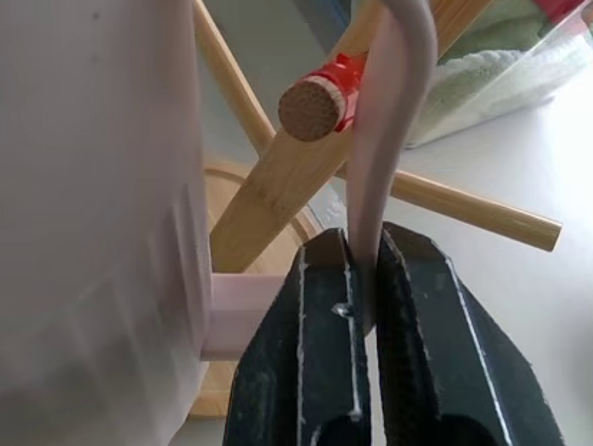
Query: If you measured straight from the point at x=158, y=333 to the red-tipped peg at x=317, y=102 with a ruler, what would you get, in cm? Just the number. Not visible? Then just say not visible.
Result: 4.9
